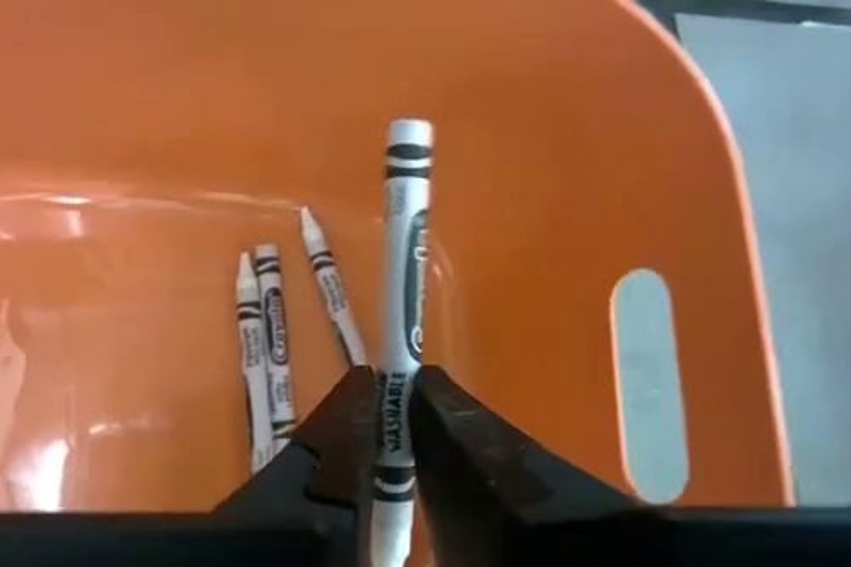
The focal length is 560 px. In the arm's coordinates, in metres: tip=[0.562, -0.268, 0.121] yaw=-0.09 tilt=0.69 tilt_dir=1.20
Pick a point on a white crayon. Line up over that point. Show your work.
White crayon: pixel (401, 292)
Spot straight below the gripper: (317, 436)
Gap right in the picture ≈ -0.005 m, ignoring height (the point only appears right of the landing spot because of the viewpoint)
Gap up in the picture ≈ 0.019 m
Picture right, in the arm's axes = (cos(yaw), sin(yaw)) = (cos(-0.09), sin(-0.09)) = (0.996, -0.090)
Picture up, in the arm's axes = (-sin(yaw), cos(yaw)) = (0.090, 0.996)
Move = gap right · picture right + gap up · picture up = -0.005 · (0.996, -0.090) + 0.019 · (0.090, 0.996) = (-0.003, 0.019) m
Target = tip + move = (0.562, -0.268) + (-0.003, 0.019) = (0.559, -0.249) m
Length of the move = √((-0.003)² + 0.019²) = 0.019 m
Already lined up (within 0.02 m)? 0.019 < 0.02, so yes
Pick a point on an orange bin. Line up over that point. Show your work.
Orange bin: pixel (697, 156)
Spot straight below the gripper: (317, 436)
Gap right in the picture ≈ 0.075 m
Gap up in the picture ≈ 0.062 m
Picture right, in the arm's axes = (cos(yaw), sin(yaw)) = (cos(-0.09), sin(-0.09)) = (0.996, -0.090)
Picture up, in the arm's axes = (-sin(yaw), cos(yaw)) = (0.090, 0.996)
Move = gap right · picture right + gap up · picture up = 0.075 · (0.996, -0.090) + 0.062 · (0.090, 0.996) = (0.080, 0.055) m
Target = tip + move = (0.562, -0.268) + (0.080, 0.055) = (0.642, -0.213) m
Length of the move = √(0.080² + 0.055²) = 0.097 m
Already lined up (within 0.02 m)? 0.097 ≥ 0.02, so no
